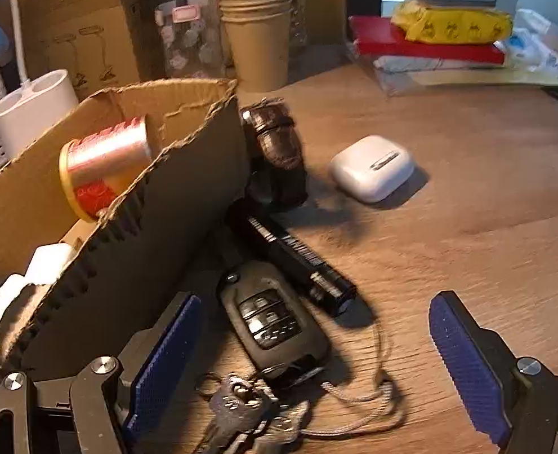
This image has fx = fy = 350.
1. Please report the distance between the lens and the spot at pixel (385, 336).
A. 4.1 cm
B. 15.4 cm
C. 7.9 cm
B
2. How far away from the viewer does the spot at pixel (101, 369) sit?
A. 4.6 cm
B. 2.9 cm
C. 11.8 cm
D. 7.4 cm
D
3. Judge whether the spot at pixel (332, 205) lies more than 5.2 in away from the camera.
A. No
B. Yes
B
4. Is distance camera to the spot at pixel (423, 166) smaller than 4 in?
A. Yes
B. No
B
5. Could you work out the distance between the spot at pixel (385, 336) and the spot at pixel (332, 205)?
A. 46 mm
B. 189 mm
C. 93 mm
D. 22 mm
C
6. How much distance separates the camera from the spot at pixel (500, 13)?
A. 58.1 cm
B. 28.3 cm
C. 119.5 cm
B
